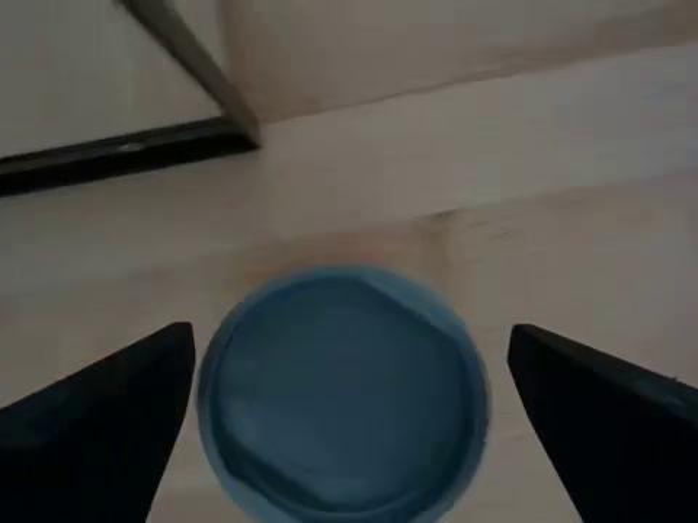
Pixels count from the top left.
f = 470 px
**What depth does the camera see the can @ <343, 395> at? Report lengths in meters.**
0.111 m

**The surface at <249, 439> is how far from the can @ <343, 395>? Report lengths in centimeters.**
2.5 cm

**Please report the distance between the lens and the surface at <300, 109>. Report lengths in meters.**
0.185 m

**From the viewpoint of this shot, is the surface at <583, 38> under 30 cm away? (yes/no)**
yes

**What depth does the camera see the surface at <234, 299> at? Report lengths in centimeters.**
19.0 cm

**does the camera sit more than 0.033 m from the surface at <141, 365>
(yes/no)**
yes

